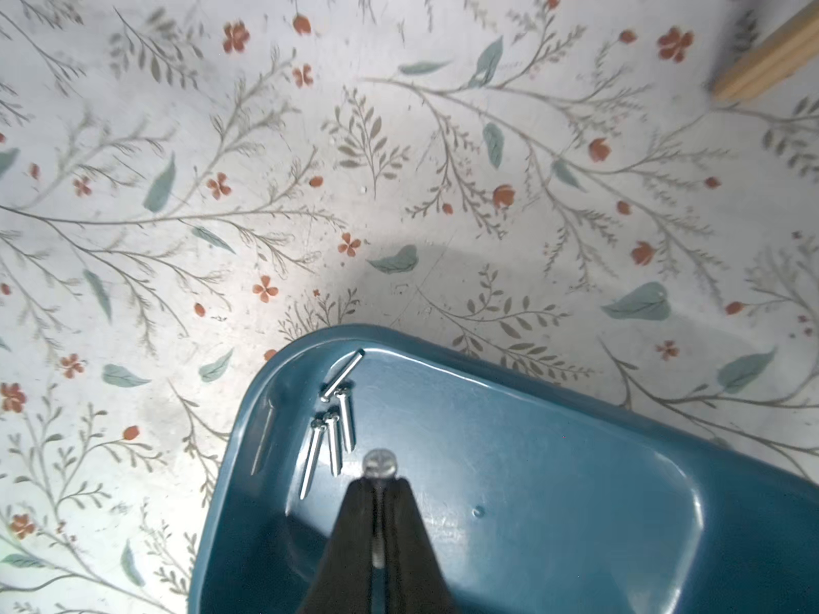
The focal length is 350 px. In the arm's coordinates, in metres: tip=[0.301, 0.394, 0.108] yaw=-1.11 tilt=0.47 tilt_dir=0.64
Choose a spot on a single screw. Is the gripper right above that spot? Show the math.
Single screw: pixel (379, 462)
Going straight down, the gripper lands at: (403, 398)
Error right in the image ~ -0.003 m
Error up in the image ~ 0.008 m (measured parallel to the ground, though from here the point appears below the landing spot)
Image right, in the arm's axes = (cos(yaw), sin(yaw)) = (cos(-1.11), sin(-1.11)) = (0.445, -0.896)
Image up, in the arm's axes = (-sin(yaw), cos(yaw)) = (0.896, 0.445)
Move = error right * image right + error up * image up = -0.003 * (0.445, -0.896) + 0.008 * (0.896, 0.445) = (0.006, 0.006) m
Target = tip + move = (0.301, 0.394) + (0.006, 0.006) = (0.307, 0.400) m
Distance to move = sqrt(0.006**2 + 0.006**2) = 0.008 m
Lined up (within 0.02 m)? 0.008 < 0.02, so yes
